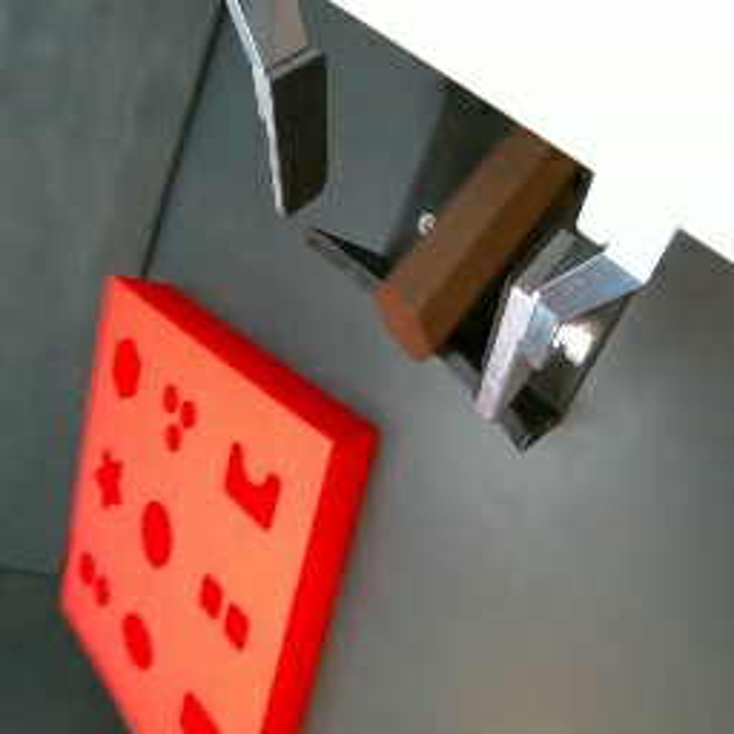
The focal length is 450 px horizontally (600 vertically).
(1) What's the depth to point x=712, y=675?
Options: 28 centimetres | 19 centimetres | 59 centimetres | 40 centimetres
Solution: 19 centimetres
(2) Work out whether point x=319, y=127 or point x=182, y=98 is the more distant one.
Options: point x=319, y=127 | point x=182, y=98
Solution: point x=182, y=98
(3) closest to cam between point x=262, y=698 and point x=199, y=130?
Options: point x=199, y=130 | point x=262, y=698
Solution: point x=262, y=698
